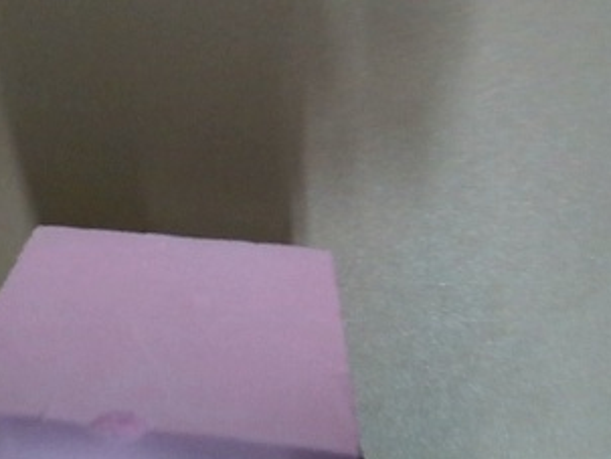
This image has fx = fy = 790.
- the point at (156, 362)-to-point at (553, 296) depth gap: 0.082 metres
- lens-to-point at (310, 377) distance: 0.125 metres
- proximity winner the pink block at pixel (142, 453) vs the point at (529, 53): the pink block at pixel (142, 453)
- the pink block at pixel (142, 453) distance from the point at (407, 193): 0.105 metres
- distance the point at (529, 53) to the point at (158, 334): 0.107 metres
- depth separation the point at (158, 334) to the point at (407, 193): 0.065 metres
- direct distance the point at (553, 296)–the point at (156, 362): 0.118 metres
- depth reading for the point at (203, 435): 0.111 metres
